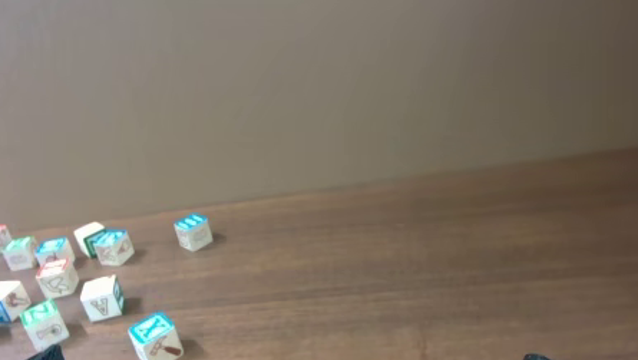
Distance from pixel <393, 169> to the plain brown wall located at <296, 63>? Report lengths in inches. Roughly 7.4 in.
Which is at a greater distance from the camera, the plain brown wall located at <296, 63> or pixel <218, 277>? The plain brown wall located at <296, 63>.
Is pixel <356, 337> nearer the camera than pixel <340, 260> is? Yes.
How much distance separates the camera from pixel <393, 169>? Report lengths in inches. Roughly 24.8 in.
Judging by depth only, is pixel <610, 214> nearer to the viewer than pixel <85, 81>? Yes.
What depth would a depth sensor at the camera report for pixel <400, 281>? Report lengths in inches. Roughly 16.6 in.
